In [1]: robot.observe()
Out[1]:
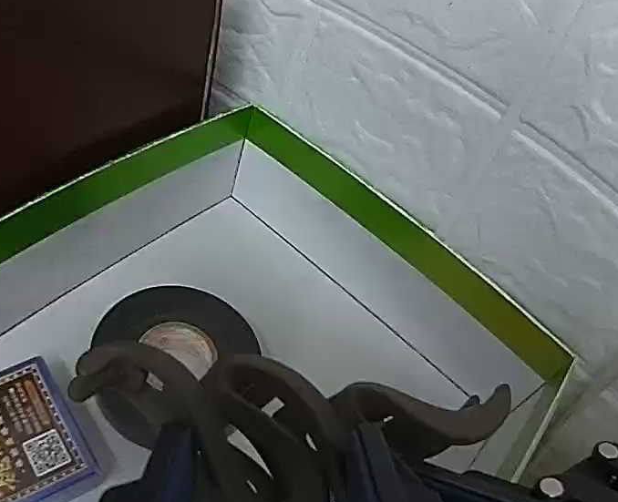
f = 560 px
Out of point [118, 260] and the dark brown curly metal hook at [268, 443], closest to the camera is the dark brown curly metal hook at [268, 443].
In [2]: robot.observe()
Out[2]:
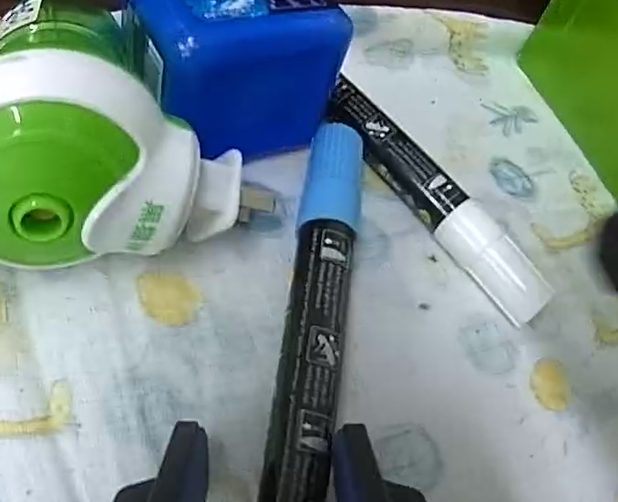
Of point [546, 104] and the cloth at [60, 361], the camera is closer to the cloth at [60, 361].
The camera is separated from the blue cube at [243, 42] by 13.4 cm.
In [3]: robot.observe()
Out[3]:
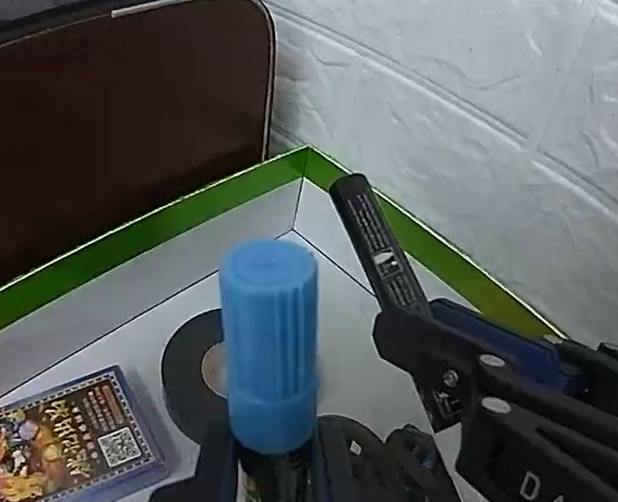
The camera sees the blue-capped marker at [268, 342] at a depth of 9.2 cm.
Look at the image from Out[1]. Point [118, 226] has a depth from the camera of 25.9 cm.
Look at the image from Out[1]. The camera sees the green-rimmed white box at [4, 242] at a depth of 20.1 cm.
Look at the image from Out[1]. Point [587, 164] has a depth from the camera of 19.7 cm.
